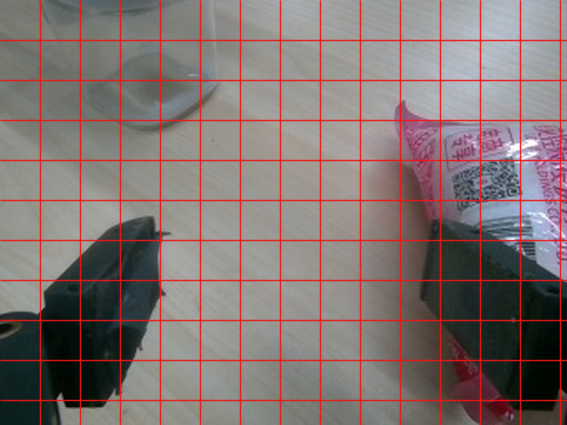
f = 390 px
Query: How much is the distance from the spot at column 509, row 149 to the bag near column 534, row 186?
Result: 0.019 m
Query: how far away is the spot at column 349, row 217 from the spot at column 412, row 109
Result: 0.098 m
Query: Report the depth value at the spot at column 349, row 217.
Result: 0.187 m
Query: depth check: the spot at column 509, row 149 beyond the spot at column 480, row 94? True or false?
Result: false
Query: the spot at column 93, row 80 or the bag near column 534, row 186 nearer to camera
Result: the bag near column 534, row 186
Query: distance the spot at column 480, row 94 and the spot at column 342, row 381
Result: 0.207 m
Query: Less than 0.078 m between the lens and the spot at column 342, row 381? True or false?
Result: false
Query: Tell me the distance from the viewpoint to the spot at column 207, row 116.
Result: 0.226 m
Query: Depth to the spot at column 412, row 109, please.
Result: 0.242 m
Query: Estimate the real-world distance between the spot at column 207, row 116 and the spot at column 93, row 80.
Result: 0.068 m
